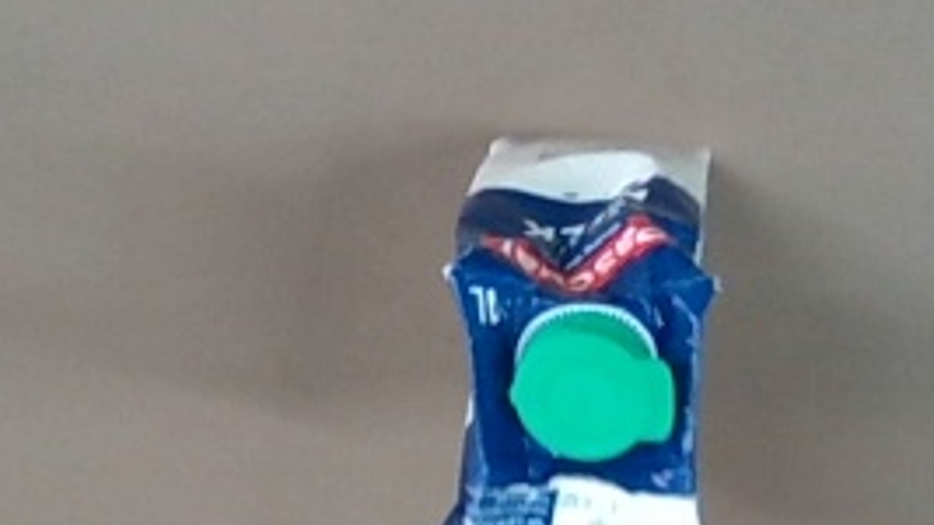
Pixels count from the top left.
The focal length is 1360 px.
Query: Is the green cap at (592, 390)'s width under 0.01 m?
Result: No.
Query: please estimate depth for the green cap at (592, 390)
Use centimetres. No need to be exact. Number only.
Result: 29
